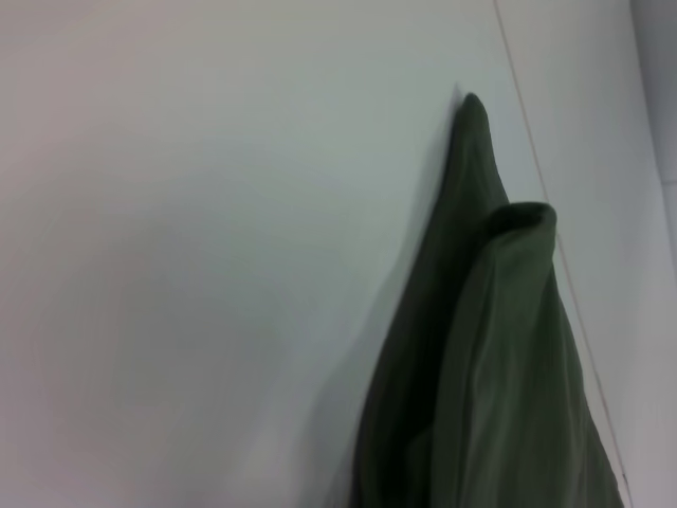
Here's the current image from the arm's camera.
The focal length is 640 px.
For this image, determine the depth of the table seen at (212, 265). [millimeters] 148 millimeters.
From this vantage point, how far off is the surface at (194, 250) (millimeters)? 143 millimeters.
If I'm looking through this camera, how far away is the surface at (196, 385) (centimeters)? 14.1 centimeters.
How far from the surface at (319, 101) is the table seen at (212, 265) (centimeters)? 7.1 centimeters.
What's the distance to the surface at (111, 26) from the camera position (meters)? 0.128 meters.
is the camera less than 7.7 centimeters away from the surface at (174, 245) No.
